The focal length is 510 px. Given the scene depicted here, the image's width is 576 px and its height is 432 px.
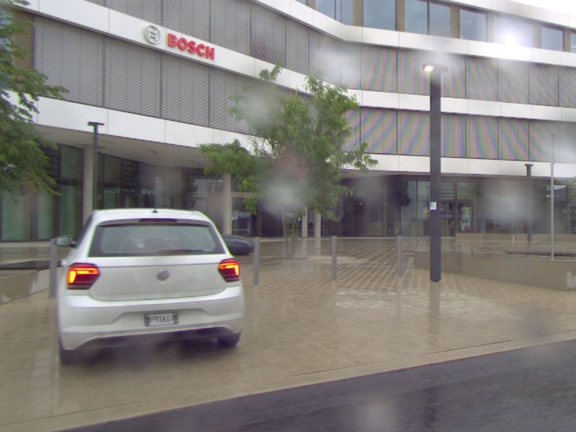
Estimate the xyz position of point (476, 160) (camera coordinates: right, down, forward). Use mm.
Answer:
(13734, -3948, 35877)

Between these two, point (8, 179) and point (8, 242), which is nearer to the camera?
point (8, 179)

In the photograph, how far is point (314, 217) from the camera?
1469 inches

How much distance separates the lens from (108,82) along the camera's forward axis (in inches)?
935

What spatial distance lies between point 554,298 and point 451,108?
2853 centimetres

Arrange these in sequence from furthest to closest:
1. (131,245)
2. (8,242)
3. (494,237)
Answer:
(494,237), (8,242), (131,245)

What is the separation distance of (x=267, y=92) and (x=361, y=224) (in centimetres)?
3022

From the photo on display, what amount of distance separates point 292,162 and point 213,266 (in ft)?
35.9

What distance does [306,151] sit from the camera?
50.5ft

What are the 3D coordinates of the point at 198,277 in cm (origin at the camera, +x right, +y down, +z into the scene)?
(-83, 56, 507)

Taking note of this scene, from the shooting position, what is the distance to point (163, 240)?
198 inches

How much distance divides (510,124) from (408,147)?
8585 mm

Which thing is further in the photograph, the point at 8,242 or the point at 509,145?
the point at 509,145

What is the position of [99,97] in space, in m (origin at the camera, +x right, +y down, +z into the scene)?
(-7.99, -4.94, 23.49)

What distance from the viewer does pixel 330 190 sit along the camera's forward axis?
16.5 meters

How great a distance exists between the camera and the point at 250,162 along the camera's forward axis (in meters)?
15.8

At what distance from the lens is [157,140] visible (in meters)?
25.7

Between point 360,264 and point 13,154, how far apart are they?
9368 mm

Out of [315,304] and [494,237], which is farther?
[494,237]

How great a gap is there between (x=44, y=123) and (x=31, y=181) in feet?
25.1

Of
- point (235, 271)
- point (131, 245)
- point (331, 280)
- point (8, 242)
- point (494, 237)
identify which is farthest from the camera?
point (494, 237)

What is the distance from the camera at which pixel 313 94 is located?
47.5ft

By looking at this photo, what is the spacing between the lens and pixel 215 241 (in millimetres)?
5281
